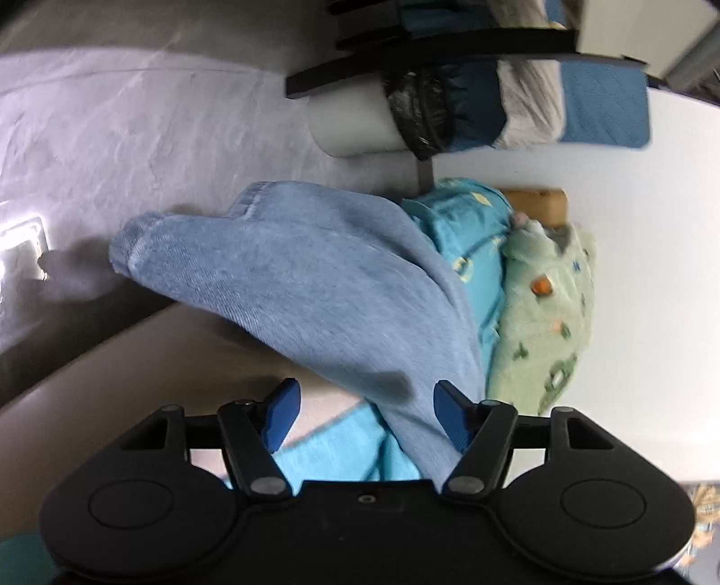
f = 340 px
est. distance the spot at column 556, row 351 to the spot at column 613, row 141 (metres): 0.712
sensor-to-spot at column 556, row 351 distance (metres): 0.665
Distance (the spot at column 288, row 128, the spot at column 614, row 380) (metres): 1.456
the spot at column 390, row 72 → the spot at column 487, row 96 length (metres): 0.239
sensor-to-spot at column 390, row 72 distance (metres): 0.496
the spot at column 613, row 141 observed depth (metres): 0.738
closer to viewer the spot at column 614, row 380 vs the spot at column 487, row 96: spot at column 487, row 96
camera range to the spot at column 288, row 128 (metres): 0.597
